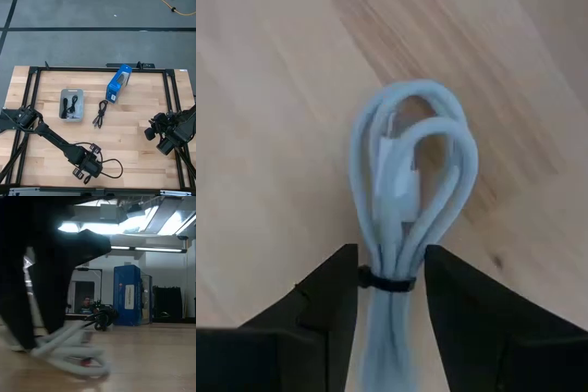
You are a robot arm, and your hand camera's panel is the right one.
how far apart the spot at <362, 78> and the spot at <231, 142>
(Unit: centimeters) 5.1 centimeters
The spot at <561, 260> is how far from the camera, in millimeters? 124 millimeters
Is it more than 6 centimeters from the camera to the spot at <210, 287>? yep
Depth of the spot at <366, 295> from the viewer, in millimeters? 124 millimeters
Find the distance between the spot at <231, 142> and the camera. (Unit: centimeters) 12.0 centimeters
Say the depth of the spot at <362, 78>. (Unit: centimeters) 11.6 centimeters
